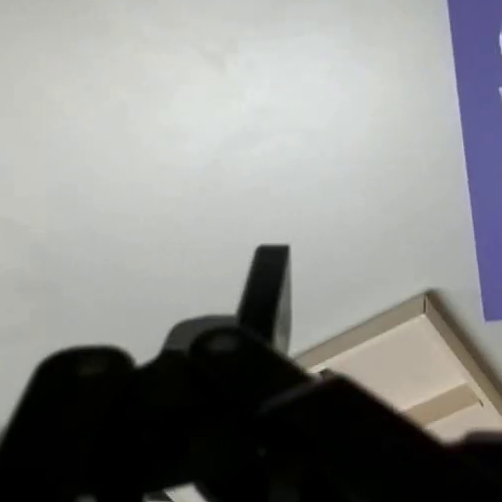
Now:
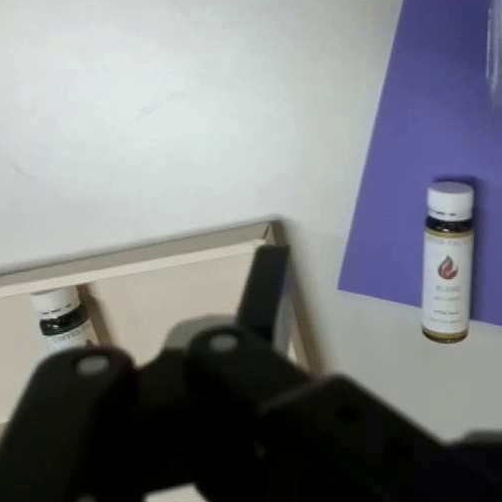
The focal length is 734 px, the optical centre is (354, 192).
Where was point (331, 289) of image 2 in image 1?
[482, 323]
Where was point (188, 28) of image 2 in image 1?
[328, 197]
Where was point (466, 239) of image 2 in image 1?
out of view
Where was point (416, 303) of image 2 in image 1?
out of view
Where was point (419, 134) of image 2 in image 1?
out of view
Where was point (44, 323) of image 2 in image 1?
hidden
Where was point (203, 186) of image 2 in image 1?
[373, 286]
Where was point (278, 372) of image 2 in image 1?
on the gripper
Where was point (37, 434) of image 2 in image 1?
on the gripper
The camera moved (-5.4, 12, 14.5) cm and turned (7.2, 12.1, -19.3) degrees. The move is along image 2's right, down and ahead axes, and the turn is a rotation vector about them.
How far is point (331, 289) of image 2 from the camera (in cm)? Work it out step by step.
Match in image 1: (482, 323)
Lens distortion: small
With the camera's turn undone = (482, 323) rotated by (-7.2, -12.1, 19.3) degrees = (263, 428)
Disparity in y = 428 − 289 = 139 px
Pixels from centre = 428 − 192 = 236 px
Depth = (focal length × move down − pixels from centre × move ahead) / disparity = (734 × 12 − 236 × 14.5) / 139 = (8808 − 3422) / 139 = 5386 / 139 = 38.7 cm
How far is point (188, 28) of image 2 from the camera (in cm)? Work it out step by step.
Match in image 1: (328, 197)
Lens distortion: small
With the camera's turn undone = (328, 197) rotated by (-7.2, -12.1, 19.3) degrees = (155, 254)
Disparity in y = 254 − 28 = 226 px
Pixels from centre = 254 − 192 = 62 px
Depth = (focal length × move down − pixels from centre × move ahead) / disparity = (734 × 12 − 62 × 14.5) / 226 = (8808 − 899) / 226 = 7909 / 226 = 35.0 cm
